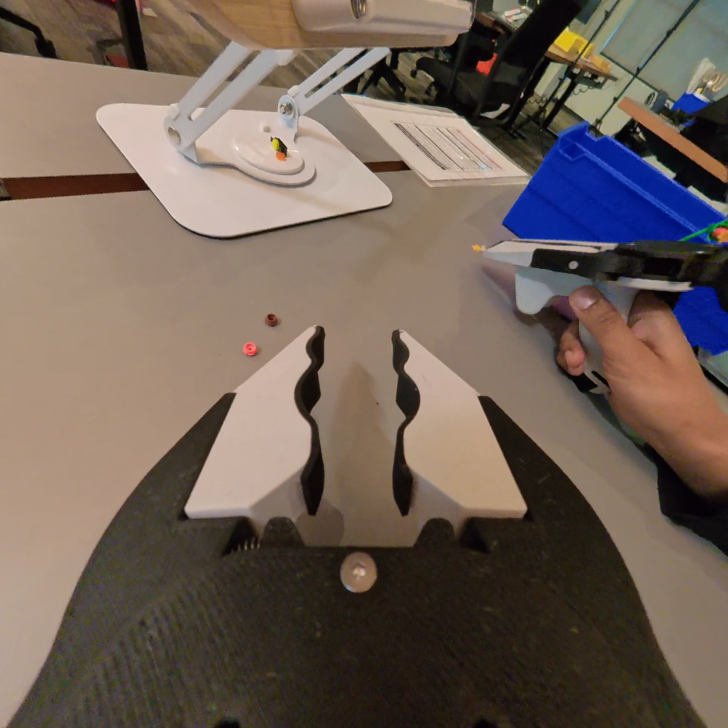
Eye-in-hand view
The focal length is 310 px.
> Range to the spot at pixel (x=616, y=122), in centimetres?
422.3 cm from the camera.
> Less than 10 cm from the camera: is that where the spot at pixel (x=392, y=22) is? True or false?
false
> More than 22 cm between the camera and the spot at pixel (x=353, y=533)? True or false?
false
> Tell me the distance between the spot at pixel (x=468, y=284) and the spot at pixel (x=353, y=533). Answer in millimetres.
It's about 248 mm.
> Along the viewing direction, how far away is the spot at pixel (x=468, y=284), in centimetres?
30.3 cm from the camera.
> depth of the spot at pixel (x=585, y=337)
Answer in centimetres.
Around 25.3 cm.
